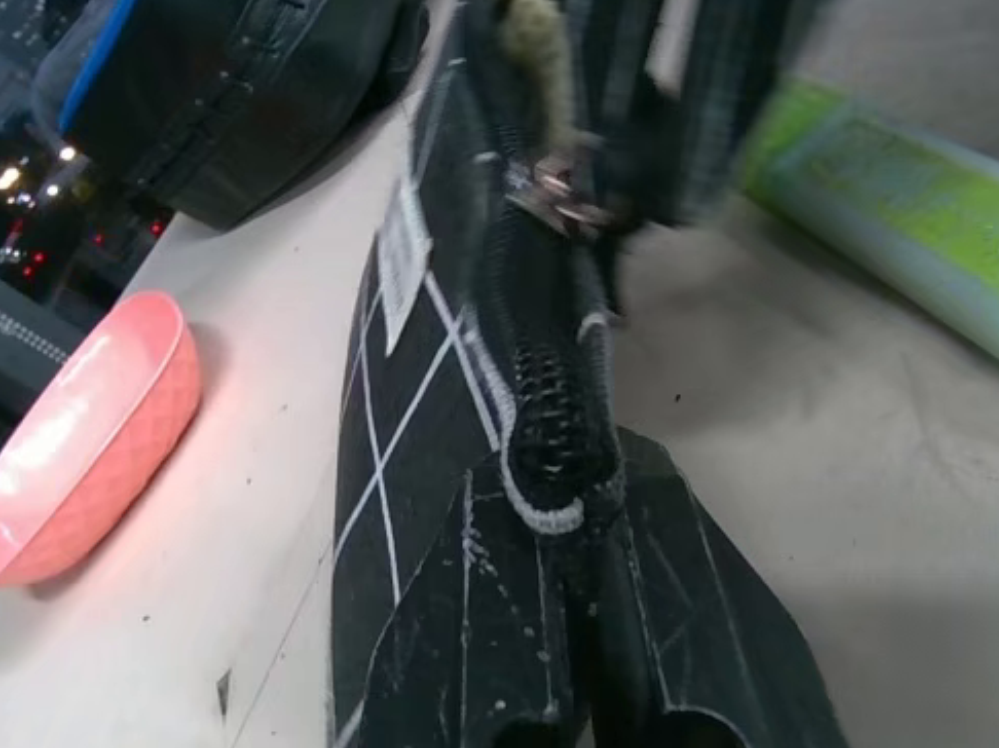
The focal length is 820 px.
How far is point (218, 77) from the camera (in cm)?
40.2
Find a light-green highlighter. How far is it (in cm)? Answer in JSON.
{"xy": [948, 235], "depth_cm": 13.3}
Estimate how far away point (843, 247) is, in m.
0.155
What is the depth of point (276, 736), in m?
0.197
